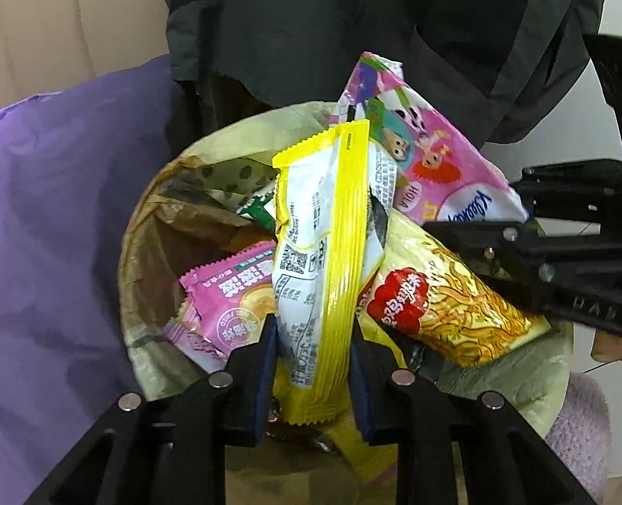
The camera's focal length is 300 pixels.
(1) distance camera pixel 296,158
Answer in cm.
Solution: approximately 13.3 centimeters
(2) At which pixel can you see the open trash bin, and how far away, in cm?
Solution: 135,243, 11.2 centimeters
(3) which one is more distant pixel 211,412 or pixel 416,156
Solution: pixel 416,156
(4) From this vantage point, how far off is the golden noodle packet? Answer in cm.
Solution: approximately 11.4 centimeters
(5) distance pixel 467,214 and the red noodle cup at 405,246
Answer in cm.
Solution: I can't find the red noodle cup in this picture.
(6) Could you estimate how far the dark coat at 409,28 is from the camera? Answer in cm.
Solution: approximately 24.5 centimeters
